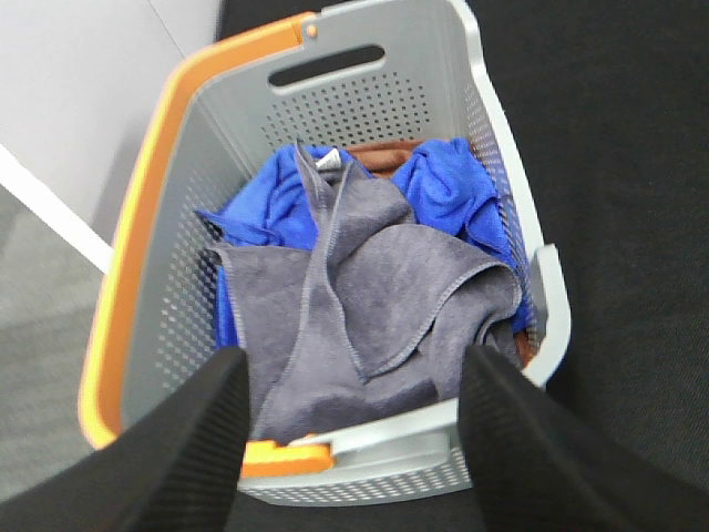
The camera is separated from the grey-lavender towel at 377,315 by 0.386 metres.
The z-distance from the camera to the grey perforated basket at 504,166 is 0.363 metres.
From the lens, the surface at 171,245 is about 0.422 metres away.
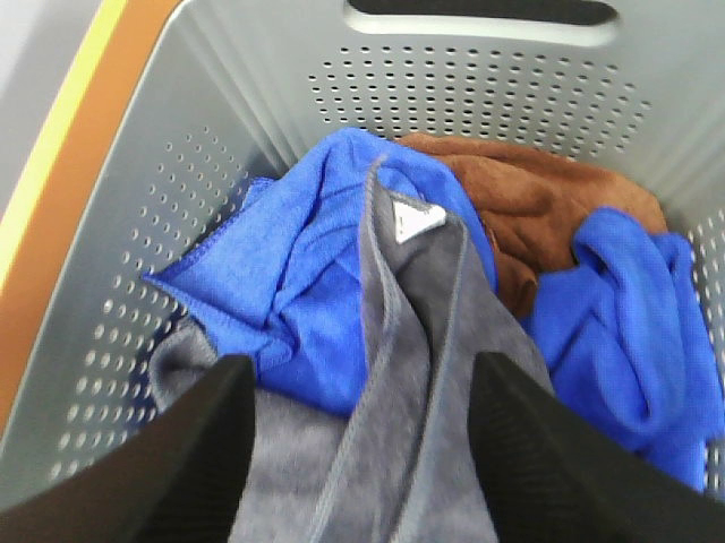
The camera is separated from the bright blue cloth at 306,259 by 0.276 metres.
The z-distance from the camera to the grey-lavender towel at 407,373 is 0.222 metres.
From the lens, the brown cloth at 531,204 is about 0.314 metres away.
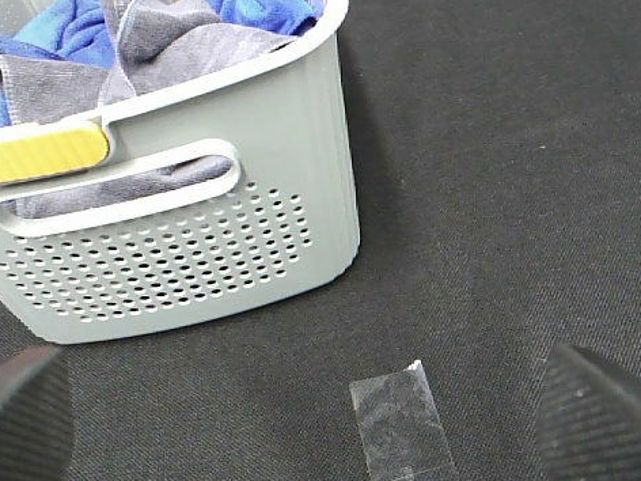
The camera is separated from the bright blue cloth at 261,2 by 0.500 metres.
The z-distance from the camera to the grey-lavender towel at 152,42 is 0.445 metres.
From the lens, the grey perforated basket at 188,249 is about 0.368 metres away.
